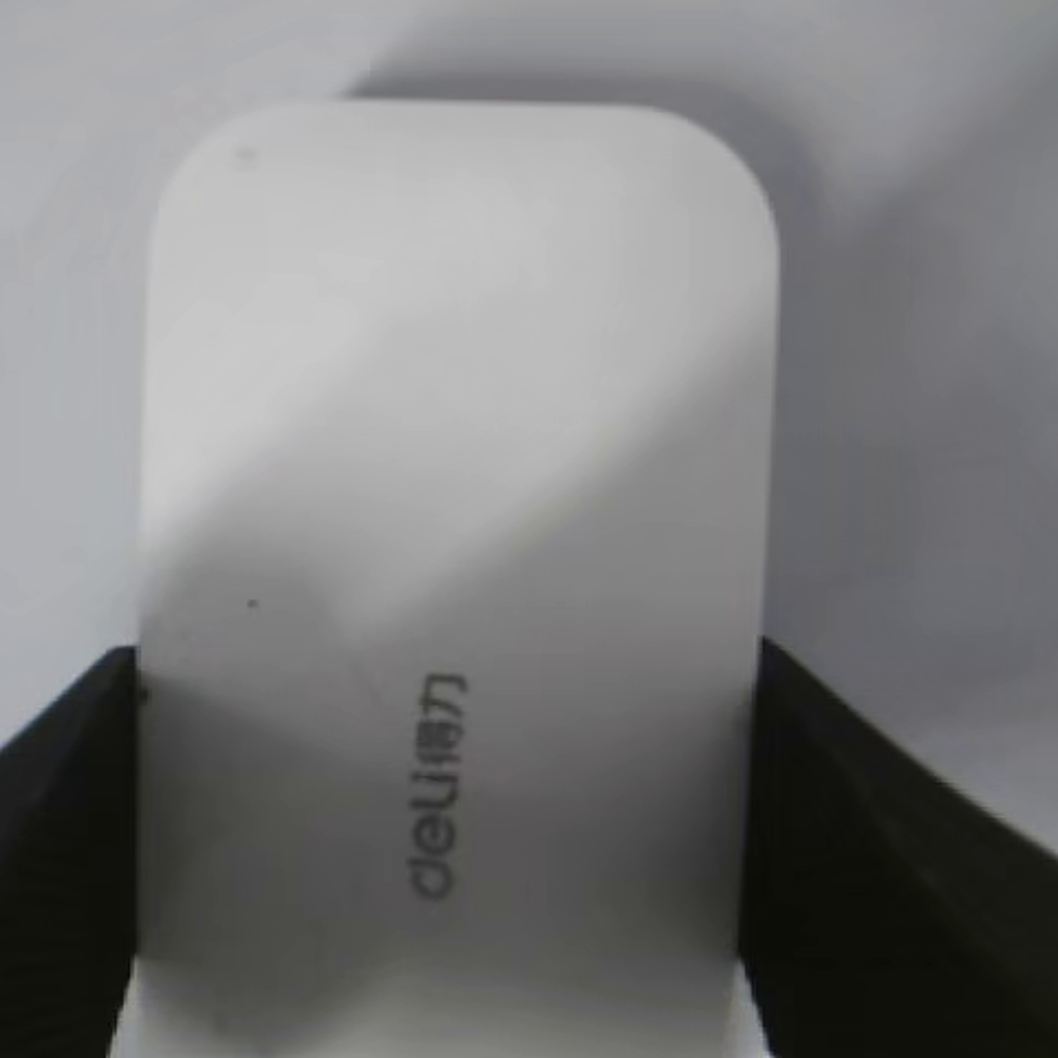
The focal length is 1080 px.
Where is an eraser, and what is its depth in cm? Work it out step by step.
Pixel: (455, 505)
Endpoints: (142, 573), (761, 597)
Size in the image = sqrt((761 - 142)^2 + (597 - 573)^2) = 619 px
True size ≈ 5.9 cm
Depth = focal length * true size / size in the image = 1080 * 5.9 / 619 = 10.3 cm
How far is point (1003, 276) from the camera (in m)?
0.135
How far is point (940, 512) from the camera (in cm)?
14.0
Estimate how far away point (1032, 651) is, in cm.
14.0
